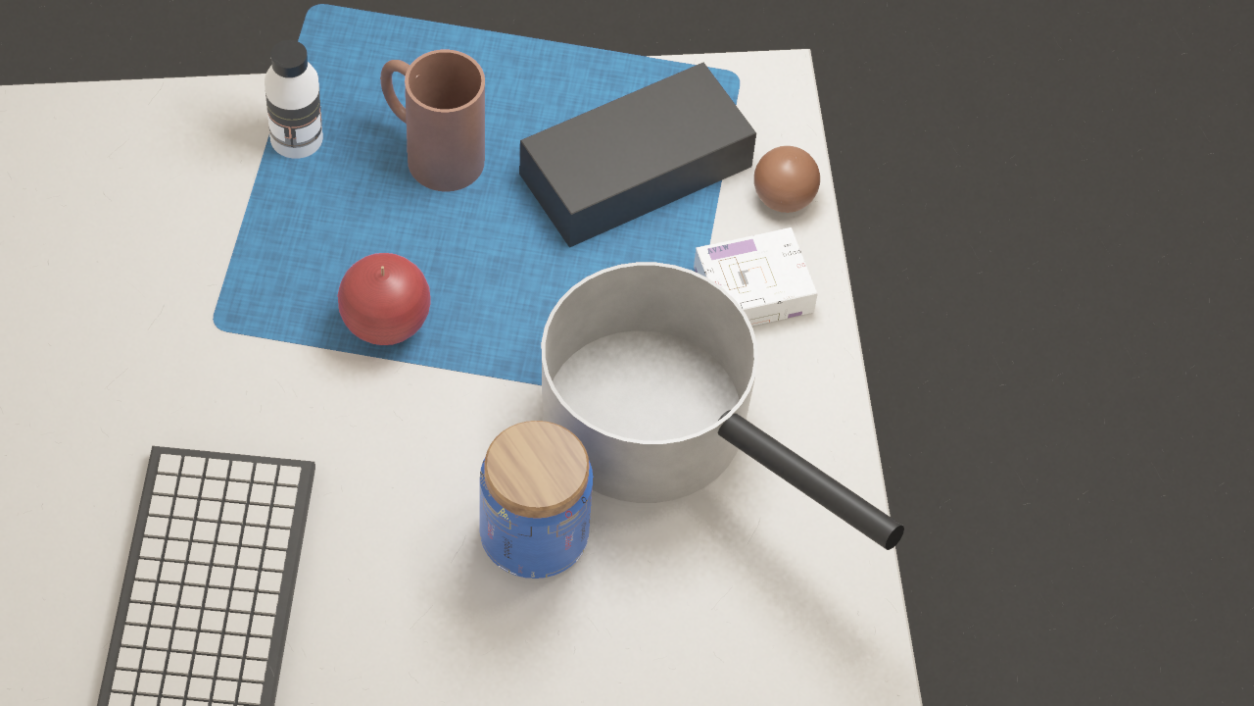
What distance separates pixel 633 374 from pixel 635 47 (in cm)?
108.1

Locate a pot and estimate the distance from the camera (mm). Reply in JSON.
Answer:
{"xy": [670, 385], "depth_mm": 2190}

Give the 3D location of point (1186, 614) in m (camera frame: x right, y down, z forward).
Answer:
(0.589, 0.275, 2.823)

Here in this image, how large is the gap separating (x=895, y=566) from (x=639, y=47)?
1.23 meters

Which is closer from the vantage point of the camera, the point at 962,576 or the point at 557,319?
the point at 557,319

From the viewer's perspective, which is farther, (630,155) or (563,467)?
(630,155)

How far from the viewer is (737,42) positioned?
10.557ft

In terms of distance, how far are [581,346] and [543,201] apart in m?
0.15

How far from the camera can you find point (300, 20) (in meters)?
3.21

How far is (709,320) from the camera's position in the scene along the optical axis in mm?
2173

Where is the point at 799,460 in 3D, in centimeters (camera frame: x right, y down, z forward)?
(13.1, 8.1, 203.7)

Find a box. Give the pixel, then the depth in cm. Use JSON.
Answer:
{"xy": [761, 275], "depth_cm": 222.4}

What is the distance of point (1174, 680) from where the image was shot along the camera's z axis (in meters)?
2.78

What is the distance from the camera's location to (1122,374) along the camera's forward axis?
9.790ft

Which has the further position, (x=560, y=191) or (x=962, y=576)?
(x=962, y=576)

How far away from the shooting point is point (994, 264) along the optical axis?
120.38 inches

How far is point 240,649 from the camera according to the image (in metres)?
2.03

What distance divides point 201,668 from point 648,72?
69.0 centimetres

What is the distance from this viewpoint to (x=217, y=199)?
7.469ft
